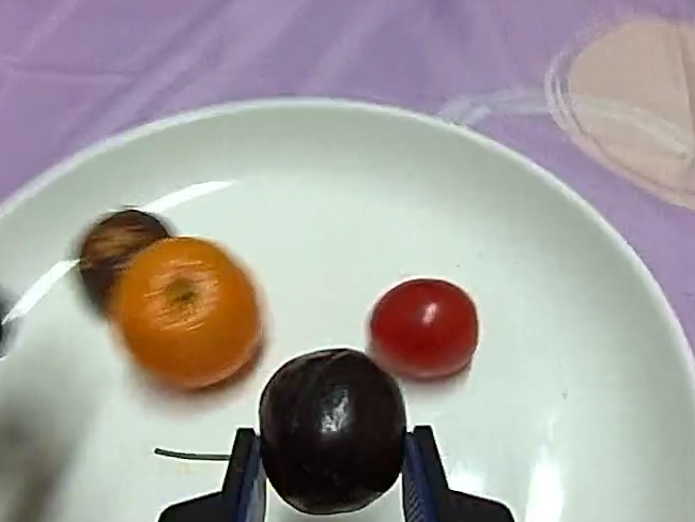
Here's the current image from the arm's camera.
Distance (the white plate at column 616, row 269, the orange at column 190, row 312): 5.0 in
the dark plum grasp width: 1.0 in
